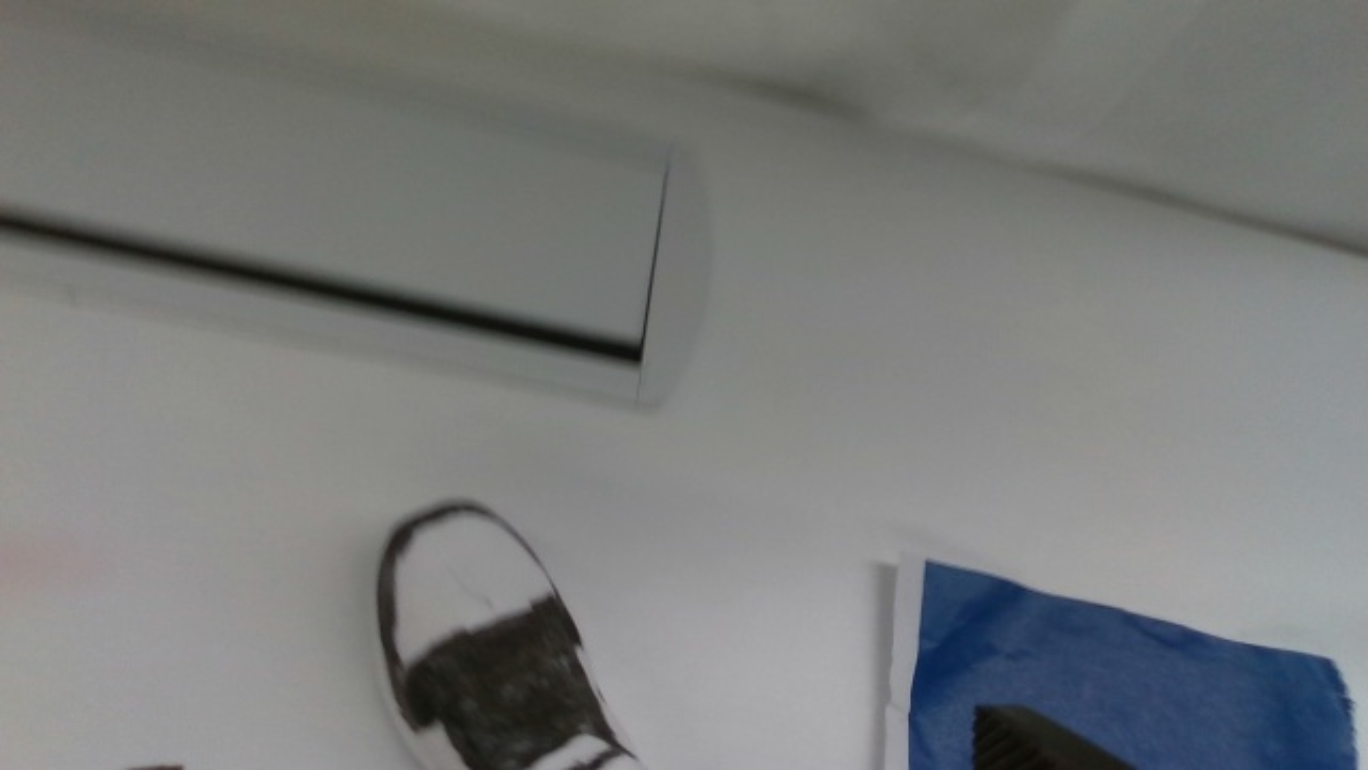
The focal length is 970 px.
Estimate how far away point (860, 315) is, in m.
0.380
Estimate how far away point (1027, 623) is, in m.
0.342
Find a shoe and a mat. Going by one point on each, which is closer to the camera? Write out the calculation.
Shoe: pixel (482, 655), depth ≈ 28.3 cm
Mat: pixel (1112, 674), depth ≈ 34.0 cm
Depths: 28.3 < 34.0
Closer: shoe
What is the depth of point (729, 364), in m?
0.361
